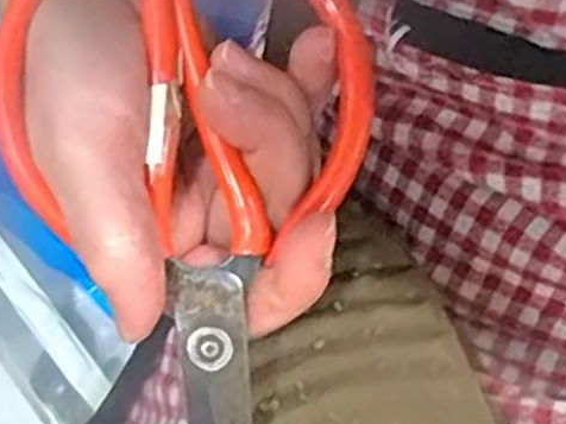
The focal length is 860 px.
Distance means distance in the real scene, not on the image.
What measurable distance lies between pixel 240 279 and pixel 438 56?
94mm

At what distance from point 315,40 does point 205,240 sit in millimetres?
62

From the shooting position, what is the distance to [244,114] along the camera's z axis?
0.745 feet

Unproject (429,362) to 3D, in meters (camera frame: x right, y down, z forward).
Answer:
(0.040, 0.043, 0.259)

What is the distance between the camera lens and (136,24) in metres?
0.226

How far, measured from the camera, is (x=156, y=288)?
0.214m

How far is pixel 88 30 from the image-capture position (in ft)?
0.731

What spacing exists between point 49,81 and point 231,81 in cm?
4.8

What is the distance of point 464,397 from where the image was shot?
0.832 ft

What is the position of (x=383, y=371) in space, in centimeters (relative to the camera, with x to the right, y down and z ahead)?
(2.7, 4.6, 26.0)

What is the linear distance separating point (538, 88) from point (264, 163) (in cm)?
8.2

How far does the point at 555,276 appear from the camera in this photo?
0.950ft

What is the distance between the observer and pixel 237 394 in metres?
0.231

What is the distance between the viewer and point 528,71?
25.9 cm

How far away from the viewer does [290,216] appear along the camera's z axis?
23.8 centimetres

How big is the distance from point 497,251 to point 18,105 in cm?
16.2

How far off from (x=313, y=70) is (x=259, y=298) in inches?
2.51

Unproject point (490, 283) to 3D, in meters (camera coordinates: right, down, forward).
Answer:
(0.067, 0.024, 0.309)
